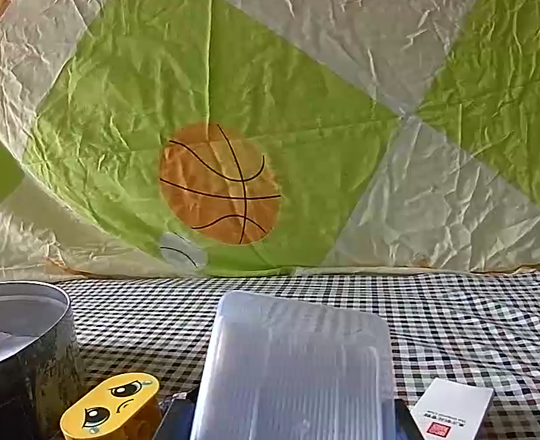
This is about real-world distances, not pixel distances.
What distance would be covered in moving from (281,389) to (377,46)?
478 millimetres

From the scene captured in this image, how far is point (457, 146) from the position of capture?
481 mm

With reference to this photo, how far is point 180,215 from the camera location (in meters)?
0.532

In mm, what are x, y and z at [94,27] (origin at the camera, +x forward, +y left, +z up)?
(494, 239, 276)

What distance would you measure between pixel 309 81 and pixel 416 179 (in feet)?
0.586

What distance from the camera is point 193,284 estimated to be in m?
0.535

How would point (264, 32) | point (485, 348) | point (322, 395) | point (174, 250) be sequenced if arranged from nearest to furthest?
point (322, 395), point (485, 348), point (264, 32), point (174, 250)

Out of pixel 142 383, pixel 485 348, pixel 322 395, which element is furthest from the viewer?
pixel 485 348

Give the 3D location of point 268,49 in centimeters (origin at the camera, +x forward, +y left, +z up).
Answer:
(48.5, 0.4, 21.4)

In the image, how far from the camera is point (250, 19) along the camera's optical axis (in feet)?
1.577

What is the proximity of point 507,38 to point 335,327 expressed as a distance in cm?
53.3

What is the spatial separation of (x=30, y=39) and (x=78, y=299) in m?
0.395

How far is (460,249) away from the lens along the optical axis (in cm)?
50.1

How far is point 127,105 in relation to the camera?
50.7 cm

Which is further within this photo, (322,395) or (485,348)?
(485,348)

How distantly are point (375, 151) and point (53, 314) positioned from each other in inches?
15.78

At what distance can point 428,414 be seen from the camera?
0.190 meters

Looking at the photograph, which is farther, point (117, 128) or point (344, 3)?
point (117, 128)

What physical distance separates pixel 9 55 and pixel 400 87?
559 millimetres

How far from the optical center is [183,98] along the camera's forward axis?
1.644ft

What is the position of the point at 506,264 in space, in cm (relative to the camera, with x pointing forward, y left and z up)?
(49.0, -31.7, -4.8)

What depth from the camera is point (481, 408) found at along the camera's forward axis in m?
0.188
